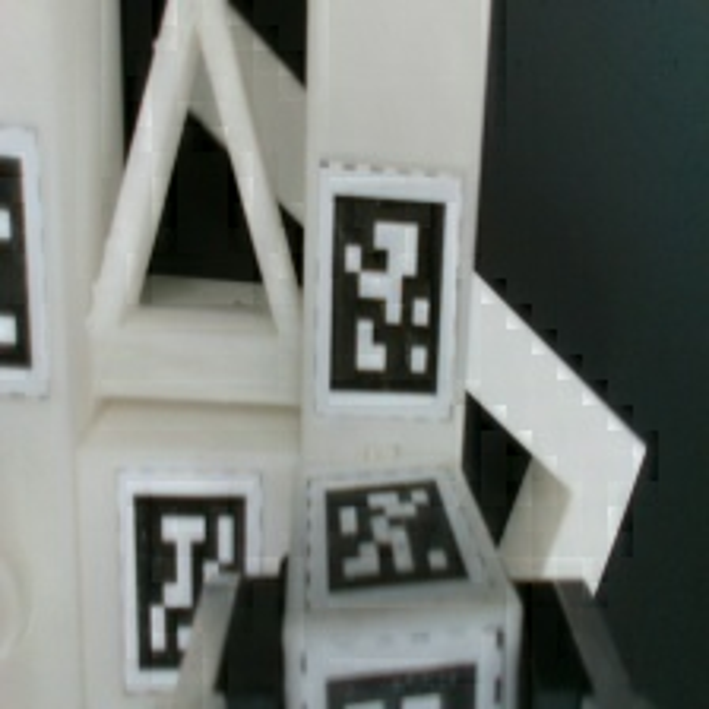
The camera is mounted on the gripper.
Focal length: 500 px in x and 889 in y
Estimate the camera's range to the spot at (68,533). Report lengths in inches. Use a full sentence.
The distance between the lens and the spot at (68,533) is 4 inches.
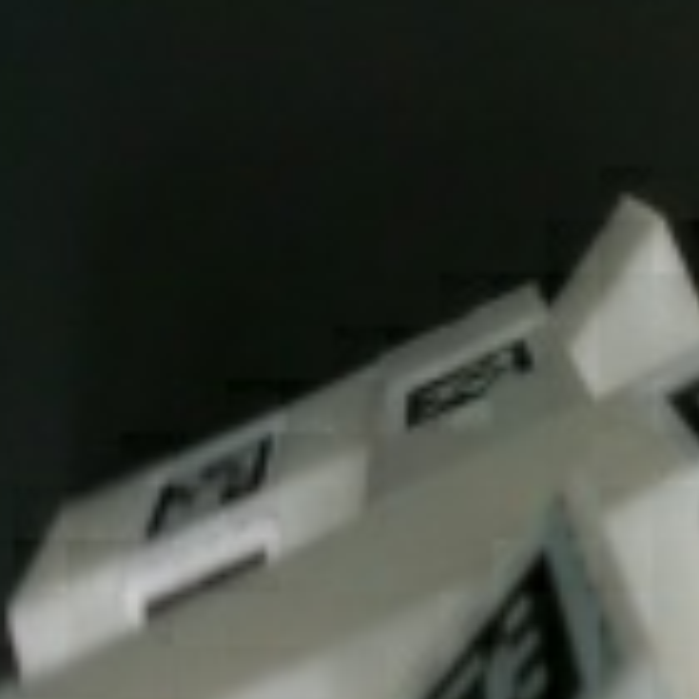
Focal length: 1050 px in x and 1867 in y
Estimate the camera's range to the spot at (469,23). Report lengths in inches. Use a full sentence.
The distance between the lens and the spot at (469,23) is 8 inches.
